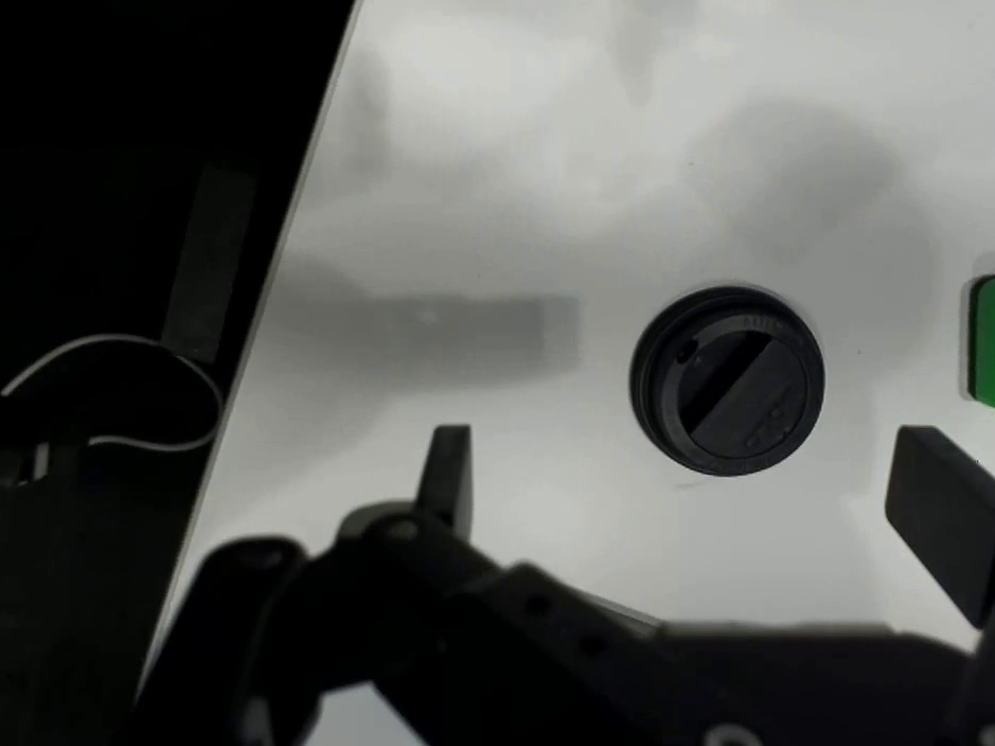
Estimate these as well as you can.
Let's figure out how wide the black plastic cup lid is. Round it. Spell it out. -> Three inches.
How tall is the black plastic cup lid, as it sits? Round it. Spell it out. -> One inch.
